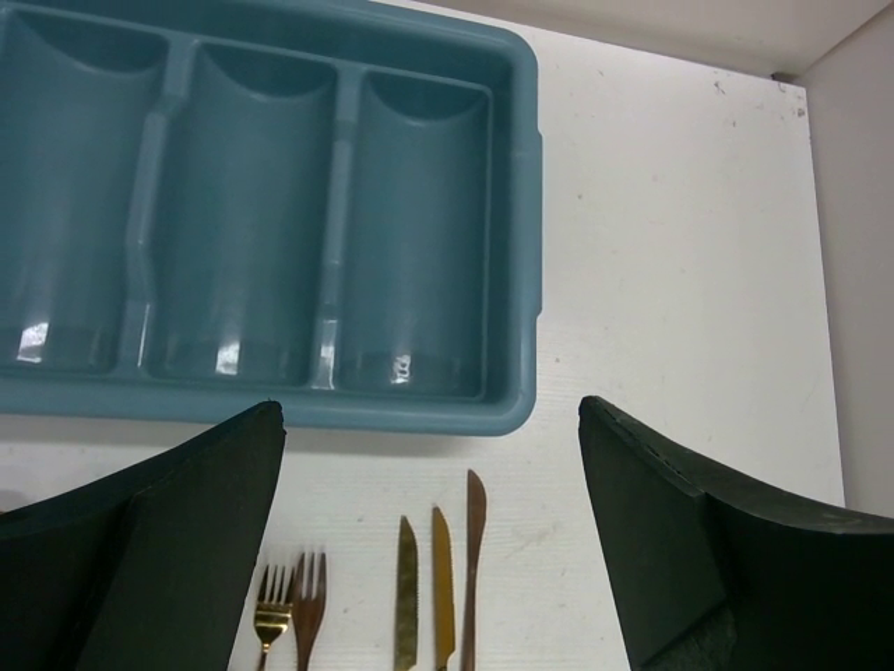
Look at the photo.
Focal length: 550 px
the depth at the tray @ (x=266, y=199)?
42.0 cm
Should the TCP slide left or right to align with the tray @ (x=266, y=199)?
Left
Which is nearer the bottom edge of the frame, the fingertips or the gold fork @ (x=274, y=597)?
The gold fork @ (x=274, y=597)
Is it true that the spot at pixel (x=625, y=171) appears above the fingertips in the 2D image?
Yes
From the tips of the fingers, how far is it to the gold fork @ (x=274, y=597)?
30.6 cm
